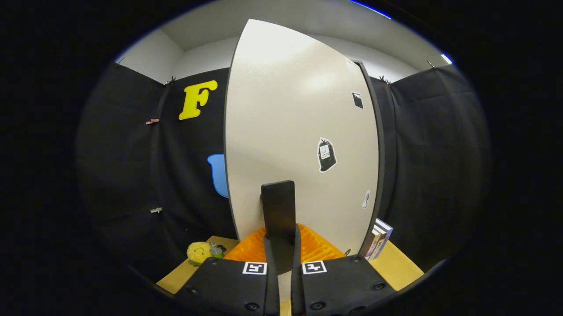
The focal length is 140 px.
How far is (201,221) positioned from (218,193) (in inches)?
10.91

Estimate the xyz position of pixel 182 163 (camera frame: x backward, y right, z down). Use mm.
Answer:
(-748, -647, -2)

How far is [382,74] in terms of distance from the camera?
78.7cm

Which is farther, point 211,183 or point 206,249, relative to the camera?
point 211,183

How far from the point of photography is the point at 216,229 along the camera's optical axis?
78.3 cm

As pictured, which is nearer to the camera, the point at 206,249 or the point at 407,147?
the point at 206,249

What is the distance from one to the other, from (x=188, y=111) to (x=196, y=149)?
13.38 inches

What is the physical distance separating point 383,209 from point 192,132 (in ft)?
5.022

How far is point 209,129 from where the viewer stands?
2.614 ft

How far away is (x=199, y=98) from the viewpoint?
78.2 cm

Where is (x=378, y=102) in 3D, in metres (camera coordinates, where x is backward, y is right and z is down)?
(-0.809, 0.696, -0.527)

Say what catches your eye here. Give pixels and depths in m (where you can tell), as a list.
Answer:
- white cabinet door (299,114)
- yellow plush toy (199,252): 0.470 m
- dark flat handle (278,204)
- light wooden table (398,267)

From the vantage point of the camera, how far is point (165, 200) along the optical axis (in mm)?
692

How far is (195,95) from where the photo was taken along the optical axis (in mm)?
775

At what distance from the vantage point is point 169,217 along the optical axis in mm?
676

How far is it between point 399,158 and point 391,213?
51.1 centimetres

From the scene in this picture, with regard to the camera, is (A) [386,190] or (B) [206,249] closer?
(B) [206,249]

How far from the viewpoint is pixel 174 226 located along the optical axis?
0.685 metres
